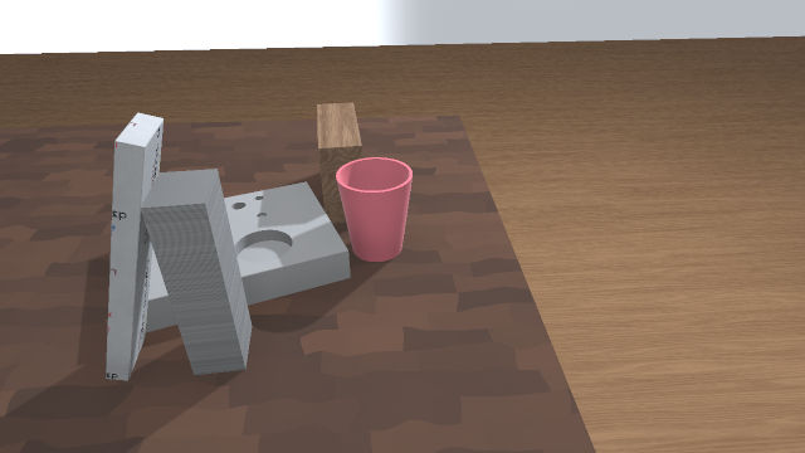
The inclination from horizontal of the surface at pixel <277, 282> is 90 deg.
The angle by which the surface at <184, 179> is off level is 0 deg.
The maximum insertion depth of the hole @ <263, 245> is 0.013 m.
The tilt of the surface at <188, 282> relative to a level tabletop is 90 deg.
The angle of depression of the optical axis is 33 deg.
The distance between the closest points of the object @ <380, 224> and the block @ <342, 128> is 0.017 m.
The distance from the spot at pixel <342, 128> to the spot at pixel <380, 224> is 0.142 m.
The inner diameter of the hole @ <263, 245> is 0.054 m.
